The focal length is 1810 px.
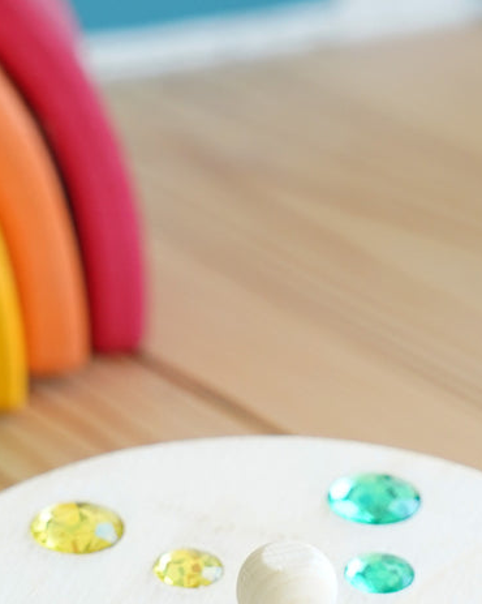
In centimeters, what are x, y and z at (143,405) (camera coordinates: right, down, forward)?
(-3, 4, 64)

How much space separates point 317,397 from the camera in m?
0.65

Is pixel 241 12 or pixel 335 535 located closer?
pixel 335 535

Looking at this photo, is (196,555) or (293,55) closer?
(196,555)

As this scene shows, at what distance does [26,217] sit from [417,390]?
0.15 m

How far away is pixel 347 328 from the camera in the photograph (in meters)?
0.70

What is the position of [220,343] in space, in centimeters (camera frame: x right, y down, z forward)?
(-1, 2, 68)

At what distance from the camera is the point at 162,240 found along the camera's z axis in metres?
0.76

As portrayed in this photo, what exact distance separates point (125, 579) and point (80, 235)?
0.20 meters

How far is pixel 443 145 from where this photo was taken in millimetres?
861

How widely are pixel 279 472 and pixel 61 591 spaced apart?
0.26 feet

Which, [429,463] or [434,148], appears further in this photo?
[434,148]

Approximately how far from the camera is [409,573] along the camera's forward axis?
0.48 metres

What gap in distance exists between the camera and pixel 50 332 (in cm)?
65

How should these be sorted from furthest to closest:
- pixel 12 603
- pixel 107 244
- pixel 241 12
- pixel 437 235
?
pixel 241 12 > pixel 437 235 > pixel 107 244 > pixel 12 603

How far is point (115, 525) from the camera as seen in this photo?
0.50 m

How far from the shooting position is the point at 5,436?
623 mm

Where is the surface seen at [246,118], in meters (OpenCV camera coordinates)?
(0.00, -0.09, 0.88)

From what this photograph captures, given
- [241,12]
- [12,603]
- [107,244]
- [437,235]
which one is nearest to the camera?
[12,603]

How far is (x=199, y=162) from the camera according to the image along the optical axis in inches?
32.8

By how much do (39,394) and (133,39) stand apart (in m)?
0.32

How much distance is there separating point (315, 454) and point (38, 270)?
15 centimetres

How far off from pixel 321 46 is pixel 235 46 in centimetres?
5
